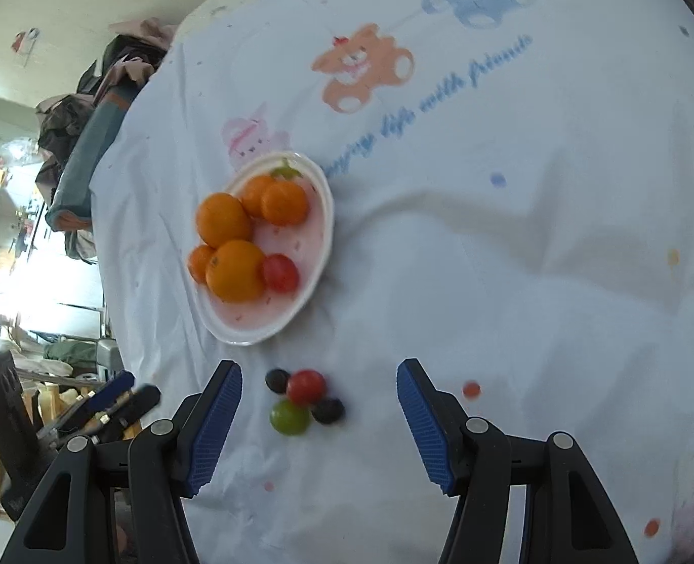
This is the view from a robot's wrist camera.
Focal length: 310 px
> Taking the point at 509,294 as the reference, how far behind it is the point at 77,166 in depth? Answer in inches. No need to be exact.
About 10 inches
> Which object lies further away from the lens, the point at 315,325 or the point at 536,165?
The point at 315,325
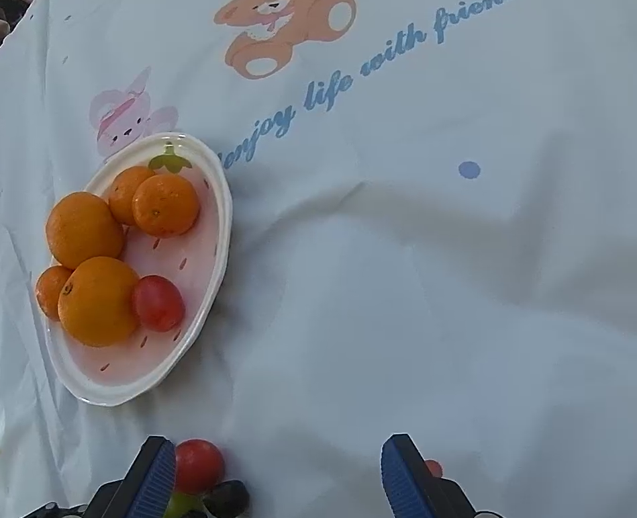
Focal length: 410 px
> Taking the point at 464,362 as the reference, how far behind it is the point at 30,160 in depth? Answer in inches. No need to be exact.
About 9 inches
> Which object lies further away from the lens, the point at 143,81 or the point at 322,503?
The point at 143,81
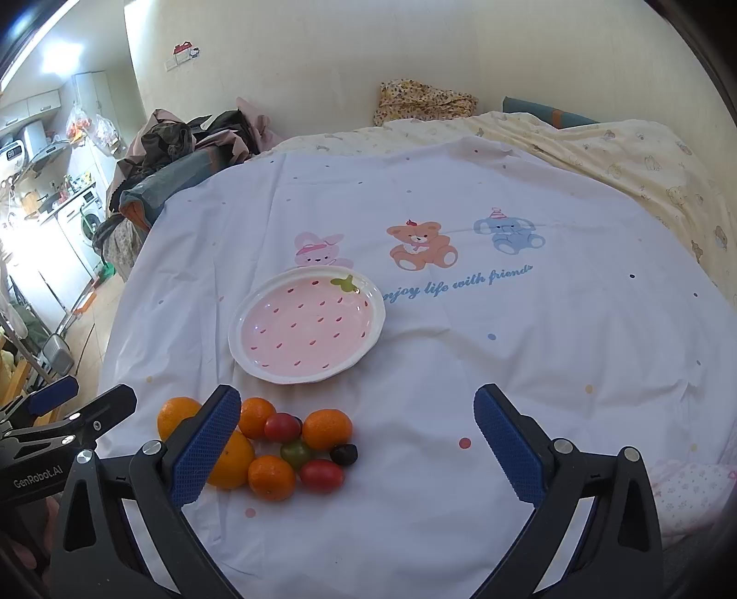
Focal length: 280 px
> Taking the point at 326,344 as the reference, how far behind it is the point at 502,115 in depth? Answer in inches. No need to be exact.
About 24 inches
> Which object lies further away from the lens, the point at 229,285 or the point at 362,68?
The point at 362,68
